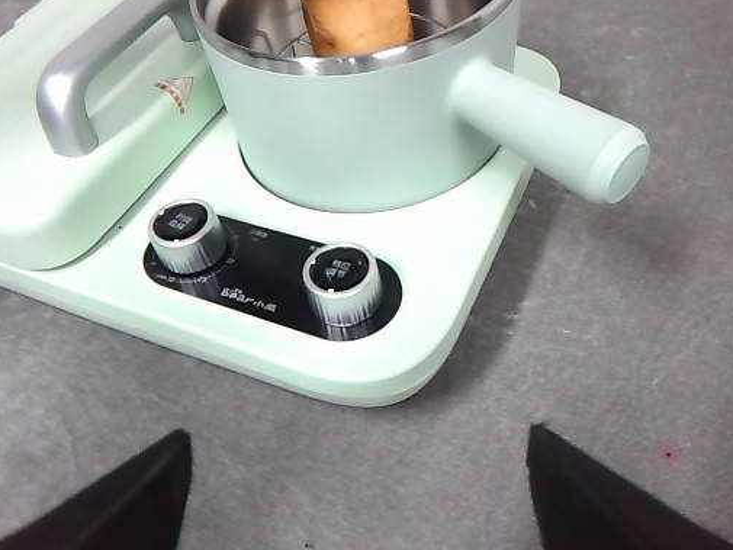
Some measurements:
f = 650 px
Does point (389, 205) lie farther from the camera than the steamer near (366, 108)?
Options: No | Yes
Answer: Yes
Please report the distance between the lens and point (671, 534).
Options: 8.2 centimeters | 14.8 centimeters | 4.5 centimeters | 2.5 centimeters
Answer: 8.2 centimeters
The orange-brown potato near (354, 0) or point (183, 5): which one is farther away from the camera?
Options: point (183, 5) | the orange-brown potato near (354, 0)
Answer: point (183, 5)
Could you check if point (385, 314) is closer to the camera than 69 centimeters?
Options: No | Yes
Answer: Yes
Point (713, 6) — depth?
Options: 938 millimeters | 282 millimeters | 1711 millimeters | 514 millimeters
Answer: 514 millimeters
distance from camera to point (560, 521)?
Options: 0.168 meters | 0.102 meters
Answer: 0.102 meters
